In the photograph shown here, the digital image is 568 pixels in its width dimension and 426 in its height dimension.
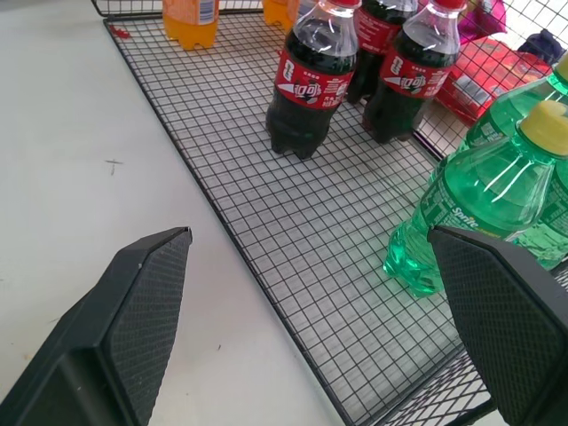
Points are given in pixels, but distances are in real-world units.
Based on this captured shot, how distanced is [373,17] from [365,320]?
0.923ft

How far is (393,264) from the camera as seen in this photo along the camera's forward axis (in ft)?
0.915

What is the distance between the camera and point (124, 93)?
346 mm

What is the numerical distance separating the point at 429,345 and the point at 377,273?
0.216ft

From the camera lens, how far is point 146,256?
7.3cm

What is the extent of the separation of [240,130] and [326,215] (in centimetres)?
12.5

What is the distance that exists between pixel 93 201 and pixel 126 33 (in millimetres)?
243

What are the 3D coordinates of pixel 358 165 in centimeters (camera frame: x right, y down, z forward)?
(8.1, -4.9, 36.5)

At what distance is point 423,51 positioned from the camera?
0.984ft

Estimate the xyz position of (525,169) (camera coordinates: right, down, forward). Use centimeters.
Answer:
(13.3, -2.4, 18.8)

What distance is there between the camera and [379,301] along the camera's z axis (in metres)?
0.277

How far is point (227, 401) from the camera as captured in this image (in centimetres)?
21.2

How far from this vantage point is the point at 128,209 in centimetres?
27.2

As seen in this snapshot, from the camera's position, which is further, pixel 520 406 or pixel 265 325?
pixel 265 325

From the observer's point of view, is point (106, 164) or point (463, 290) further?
point (106, 164)

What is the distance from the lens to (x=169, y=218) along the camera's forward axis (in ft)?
0.905

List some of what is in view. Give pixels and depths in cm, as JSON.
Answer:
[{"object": "cola bottle", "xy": [306, 84], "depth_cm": 27.5}, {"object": "green soda bottle", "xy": [470, 204], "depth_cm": 20.4}]

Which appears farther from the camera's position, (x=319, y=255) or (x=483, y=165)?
(x=319, y=255)
